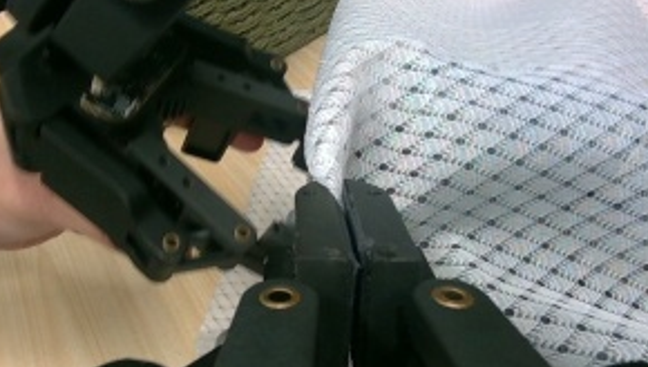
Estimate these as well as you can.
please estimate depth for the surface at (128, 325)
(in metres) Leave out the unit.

0.257

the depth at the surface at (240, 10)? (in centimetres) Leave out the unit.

31.3

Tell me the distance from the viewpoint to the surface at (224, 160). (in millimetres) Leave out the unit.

316

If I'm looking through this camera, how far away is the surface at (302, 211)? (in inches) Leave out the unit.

3.7

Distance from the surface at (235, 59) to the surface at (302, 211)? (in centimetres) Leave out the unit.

12.1

